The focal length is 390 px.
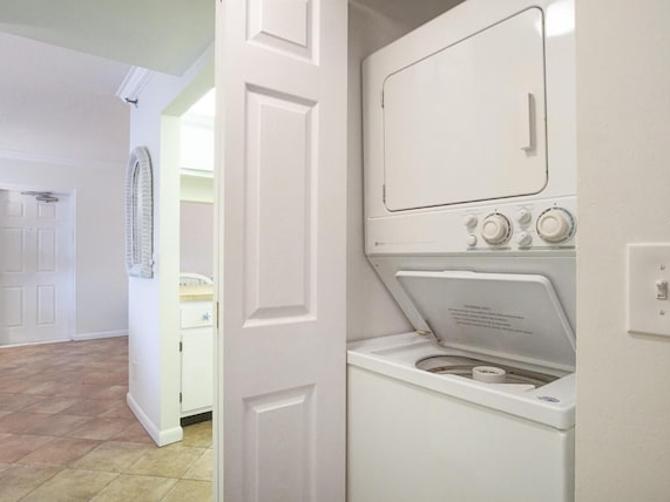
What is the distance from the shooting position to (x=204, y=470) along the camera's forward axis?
221 centimetres

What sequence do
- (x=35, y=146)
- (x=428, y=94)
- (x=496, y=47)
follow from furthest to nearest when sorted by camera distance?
1. (x=35, y=146)
2. (x=428, y=94)
3. (x=496, y=47)

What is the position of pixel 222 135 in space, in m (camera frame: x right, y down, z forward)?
(-0.31, -0.32, 1.07)

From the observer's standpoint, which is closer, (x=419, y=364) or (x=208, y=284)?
(x=419, y=364)

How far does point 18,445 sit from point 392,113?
306cm

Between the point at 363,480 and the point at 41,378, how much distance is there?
3995 mm

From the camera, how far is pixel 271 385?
44.7 inches

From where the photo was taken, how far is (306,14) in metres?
1.22

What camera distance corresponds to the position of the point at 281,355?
1.15 m

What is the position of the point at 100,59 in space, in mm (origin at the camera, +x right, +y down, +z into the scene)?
(-1533, -1253, 2522)

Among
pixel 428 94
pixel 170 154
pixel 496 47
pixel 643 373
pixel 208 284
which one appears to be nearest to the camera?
pixel 643 373

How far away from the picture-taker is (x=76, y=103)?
3.27 metres

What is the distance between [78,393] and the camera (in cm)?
342

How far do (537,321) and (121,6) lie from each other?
195 cm

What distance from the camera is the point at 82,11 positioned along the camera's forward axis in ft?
5.29

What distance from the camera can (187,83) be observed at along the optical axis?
2.13 meters

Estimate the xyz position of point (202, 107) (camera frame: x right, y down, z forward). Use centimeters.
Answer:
(-99, -107, 288)

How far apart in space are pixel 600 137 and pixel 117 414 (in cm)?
345

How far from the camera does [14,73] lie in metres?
2.72

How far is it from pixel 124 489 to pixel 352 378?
1.60 meters

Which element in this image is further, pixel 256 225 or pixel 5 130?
pixel 5 130

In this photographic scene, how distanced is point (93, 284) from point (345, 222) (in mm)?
5540

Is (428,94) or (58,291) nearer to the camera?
(428,94)
